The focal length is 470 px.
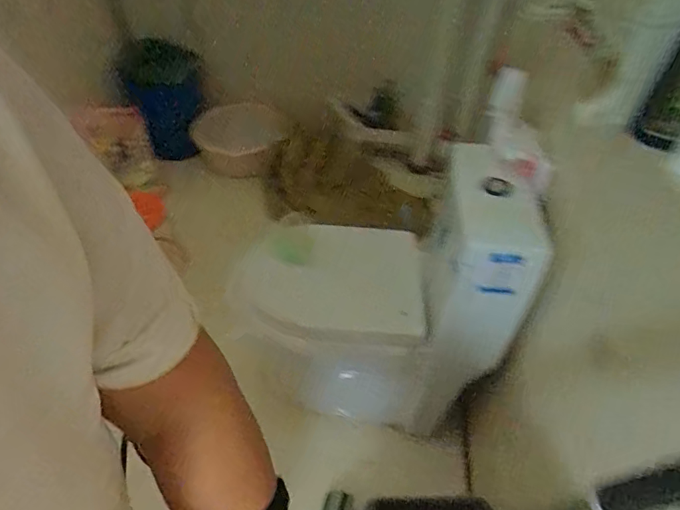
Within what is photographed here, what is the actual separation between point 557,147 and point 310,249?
1.994 feet

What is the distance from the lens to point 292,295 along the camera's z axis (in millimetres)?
1147

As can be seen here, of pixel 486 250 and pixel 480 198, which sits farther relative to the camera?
pixel 480 198

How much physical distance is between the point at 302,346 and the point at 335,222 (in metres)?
0.35

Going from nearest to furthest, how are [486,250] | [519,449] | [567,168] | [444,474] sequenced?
[486,250], [567,168], [519,449], [444,474]

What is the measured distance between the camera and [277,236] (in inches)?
46.37

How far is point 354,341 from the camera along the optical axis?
1.06 m

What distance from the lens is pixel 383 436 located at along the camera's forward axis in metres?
1.25

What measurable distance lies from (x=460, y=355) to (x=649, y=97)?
1.997ft

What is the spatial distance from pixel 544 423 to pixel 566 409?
7.0 cm

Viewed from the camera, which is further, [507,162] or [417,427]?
[417,427]

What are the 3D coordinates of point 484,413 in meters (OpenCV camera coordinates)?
(0.332, 0.366, 1.088)

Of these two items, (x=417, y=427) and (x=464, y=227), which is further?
(x=417, y=427)

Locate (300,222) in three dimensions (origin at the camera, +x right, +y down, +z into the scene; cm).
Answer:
(-10.7, -8.7, 126.5)

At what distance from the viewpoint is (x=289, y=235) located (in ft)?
3.93

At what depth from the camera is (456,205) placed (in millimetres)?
977

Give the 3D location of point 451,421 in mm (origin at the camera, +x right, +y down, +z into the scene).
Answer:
(270, 404, 1148)

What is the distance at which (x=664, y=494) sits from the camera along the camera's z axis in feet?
1.17

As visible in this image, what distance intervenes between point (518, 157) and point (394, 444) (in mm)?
780

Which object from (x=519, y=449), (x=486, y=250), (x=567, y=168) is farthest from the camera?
(x=519, y=449)

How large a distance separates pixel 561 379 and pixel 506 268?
32.3cm

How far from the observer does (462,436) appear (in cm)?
114.2

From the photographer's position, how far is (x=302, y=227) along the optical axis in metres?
1.24
